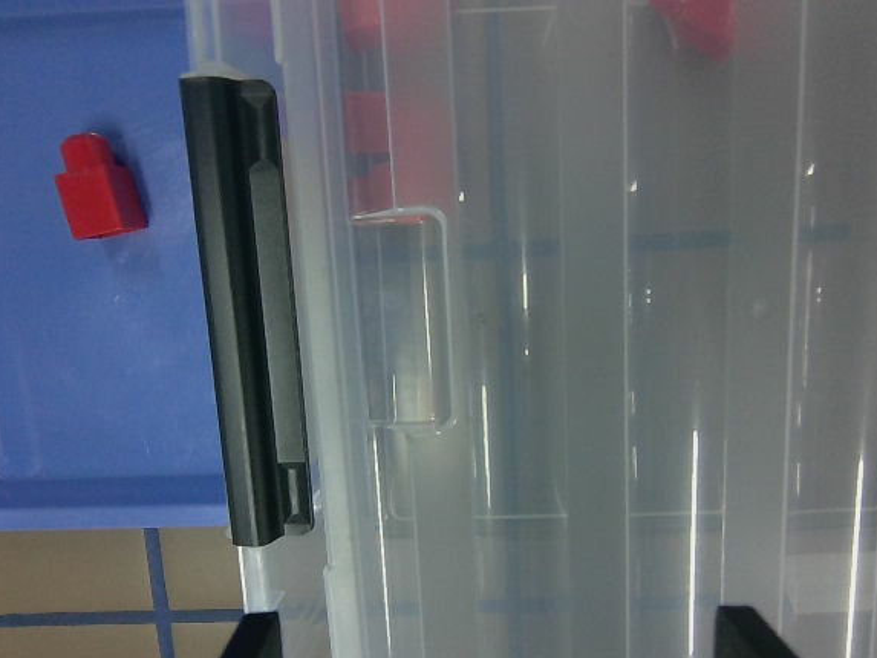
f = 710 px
Width-wise, the red block at x=95, y=187 comes in at 4.1 centimeters.
The range from the camera to the red block at x=95, y=187 is 40.6 centimeters.
